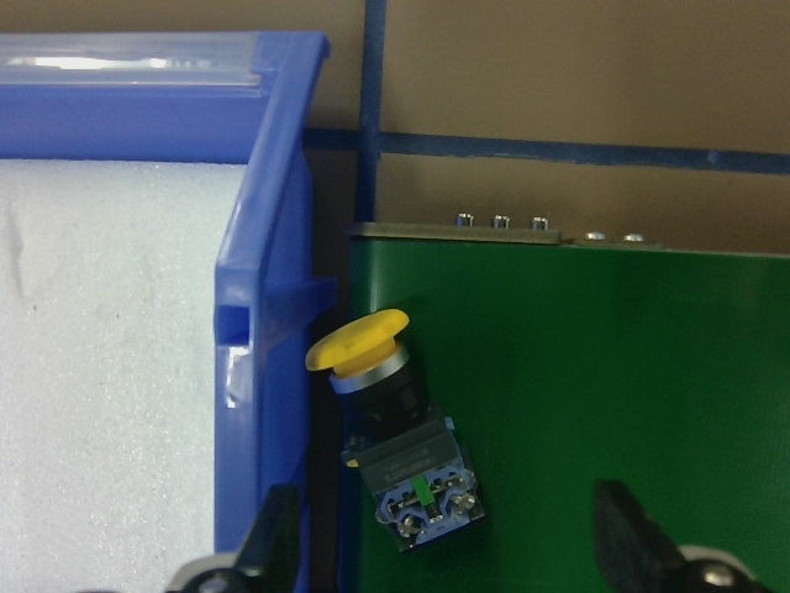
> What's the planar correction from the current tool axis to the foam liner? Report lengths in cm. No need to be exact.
14 to the left, then 7 up
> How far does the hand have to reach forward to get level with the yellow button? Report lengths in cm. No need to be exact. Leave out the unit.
5
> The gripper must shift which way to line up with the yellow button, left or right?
left
